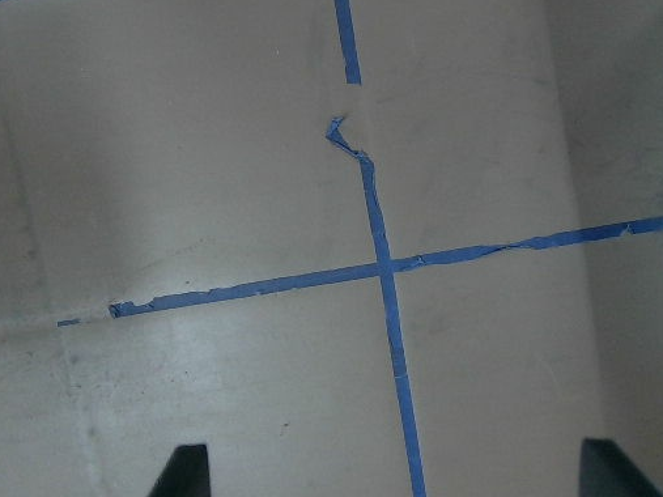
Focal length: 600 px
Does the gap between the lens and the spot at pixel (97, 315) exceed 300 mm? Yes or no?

yes

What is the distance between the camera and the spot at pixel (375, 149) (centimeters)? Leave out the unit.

43.5

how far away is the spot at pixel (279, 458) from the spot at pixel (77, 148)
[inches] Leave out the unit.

11.0

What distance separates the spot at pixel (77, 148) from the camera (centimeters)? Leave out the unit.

44.5

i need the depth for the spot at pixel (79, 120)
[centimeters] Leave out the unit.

44.1

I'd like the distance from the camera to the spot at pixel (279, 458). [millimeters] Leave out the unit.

479

